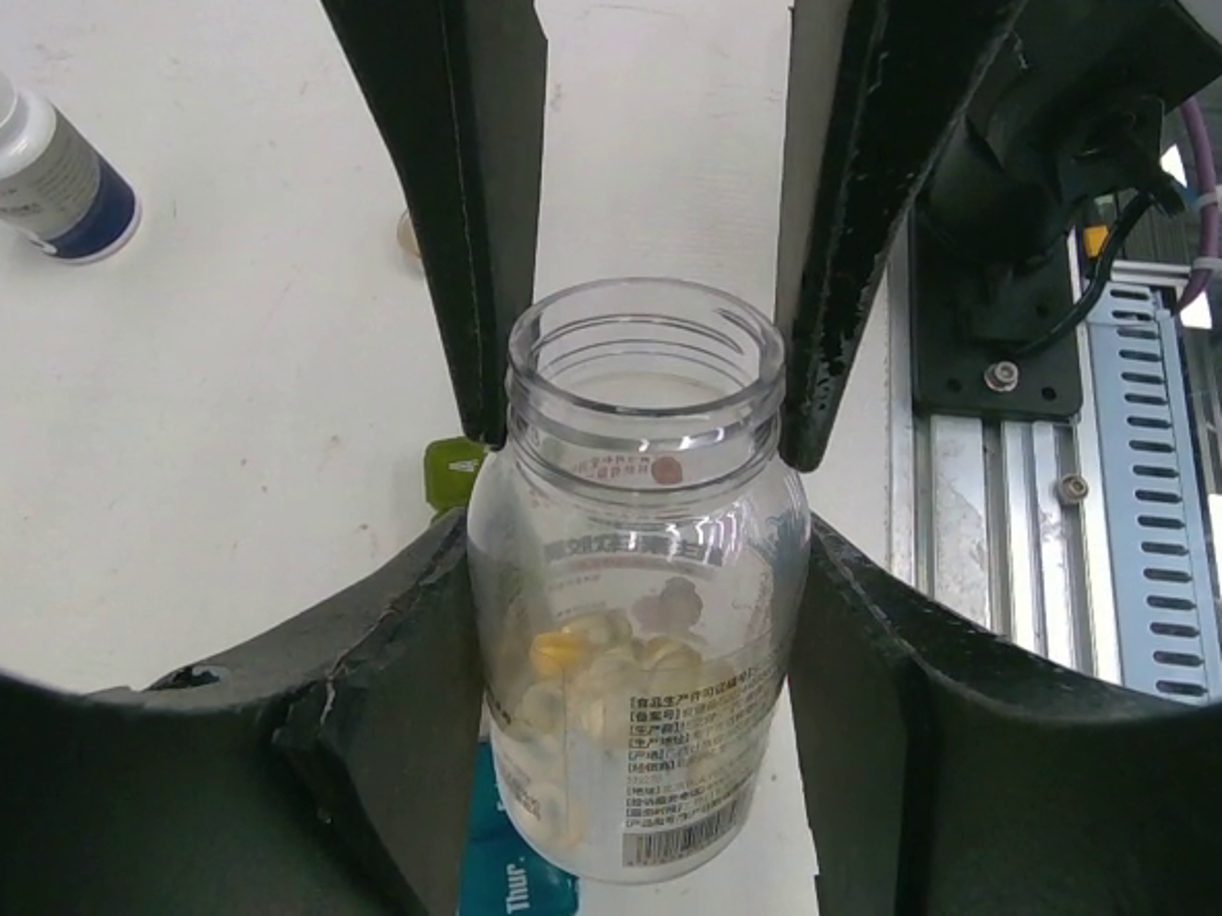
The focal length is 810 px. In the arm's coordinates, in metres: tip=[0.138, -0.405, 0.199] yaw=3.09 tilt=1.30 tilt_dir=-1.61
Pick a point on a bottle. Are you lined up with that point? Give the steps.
Bottle: at (44, 180)
Spot straight below the gripper: (640, 525)
Offset right in the picture ≈ -0.259 m
Offset up in the picture ≈ 0.186 m
Picture right, in the arm's axes = (cos(yaw), sin(yaw)) = (cos(3.09), sin(3.09)) = (-0.999, 0.052)
Picture up, in the arm's axes = (-sin(yaw), cos(yaw)) = (-0.052, -0.999)
Move = offset right · picture right + offset up · picture up = -0.259 · (-0.999, 0.052) + 0.186 · (-0.052, -0.999) = (0.249, -0.199) m
Goal = tip + move = (0.138, -0.405) + (0.249, -0.199) = (0.387, -0.604) m
Distance to move = √(0.249² + (-0.199)²) = 0.319 m
Lined up (within 0.02 m)? 0.319 ≥ 0.02, so no
